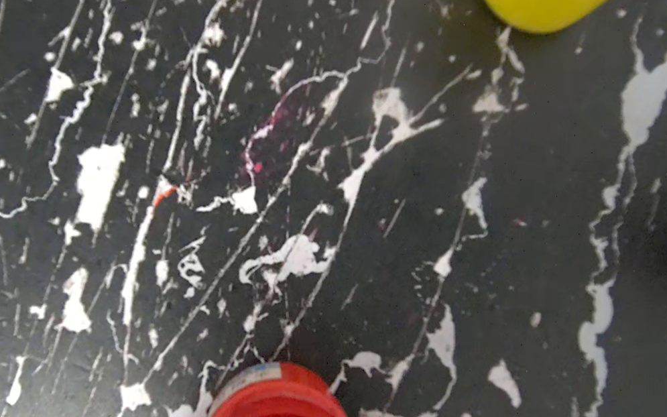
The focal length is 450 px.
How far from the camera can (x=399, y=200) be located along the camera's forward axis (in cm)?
11.5

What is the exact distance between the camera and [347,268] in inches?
4.37

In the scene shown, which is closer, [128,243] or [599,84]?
[128,243]

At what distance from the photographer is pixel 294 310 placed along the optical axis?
10.8cm

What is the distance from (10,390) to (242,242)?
6.4 centimetres

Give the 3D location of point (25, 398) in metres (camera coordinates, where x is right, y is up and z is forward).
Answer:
(-0.073, -0.042, 0.096)

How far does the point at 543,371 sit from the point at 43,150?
5.22 inches

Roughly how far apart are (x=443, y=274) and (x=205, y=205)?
61mm

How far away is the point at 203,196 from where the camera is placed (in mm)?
107

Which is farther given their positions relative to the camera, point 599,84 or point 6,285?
point 599,84

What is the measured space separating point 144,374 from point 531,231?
101 mm

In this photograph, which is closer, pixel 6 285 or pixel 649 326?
pixel 6 285

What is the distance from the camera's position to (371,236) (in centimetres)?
11.3

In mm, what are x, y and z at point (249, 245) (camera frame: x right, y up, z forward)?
(-21, -9, 108)

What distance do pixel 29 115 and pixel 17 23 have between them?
21 mm

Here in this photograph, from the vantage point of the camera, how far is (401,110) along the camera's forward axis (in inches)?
4.61

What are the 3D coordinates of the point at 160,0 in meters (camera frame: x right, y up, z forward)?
(-0.043, 0.047, 0.110)

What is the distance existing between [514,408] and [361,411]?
3.8 centimetres

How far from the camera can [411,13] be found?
0.120 metres

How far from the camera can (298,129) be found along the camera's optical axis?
11.2 centimetres

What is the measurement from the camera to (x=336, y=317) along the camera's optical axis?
0.359ft
